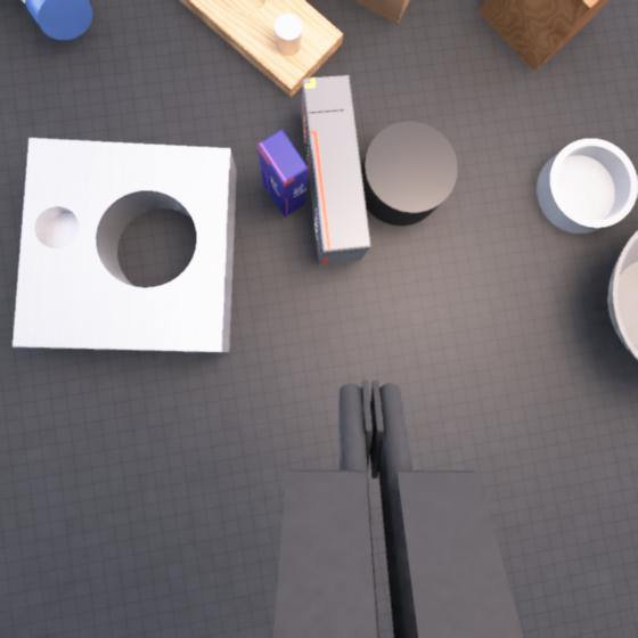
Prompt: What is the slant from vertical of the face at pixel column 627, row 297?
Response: 90°

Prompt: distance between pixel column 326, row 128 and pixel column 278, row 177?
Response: 5cm

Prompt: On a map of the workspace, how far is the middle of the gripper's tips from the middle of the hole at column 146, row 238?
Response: 12cm

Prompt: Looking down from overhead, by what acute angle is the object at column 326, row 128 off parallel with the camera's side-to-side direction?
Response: 83°

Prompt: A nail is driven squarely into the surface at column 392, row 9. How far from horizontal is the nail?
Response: 0°

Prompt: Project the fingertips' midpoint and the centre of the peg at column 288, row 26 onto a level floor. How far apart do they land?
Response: 20cm

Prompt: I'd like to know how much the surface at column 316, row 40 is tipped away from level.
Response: 0°

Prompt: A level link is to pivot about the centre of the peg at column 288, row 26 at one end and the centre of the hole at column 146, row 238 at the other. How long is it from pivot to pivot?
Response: 15cm

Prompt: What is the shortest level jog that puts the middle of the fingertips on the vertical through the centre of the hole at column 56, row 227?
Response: 16cm

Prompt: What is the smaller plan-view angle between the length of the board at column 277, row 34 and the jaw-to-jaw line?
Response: 41°

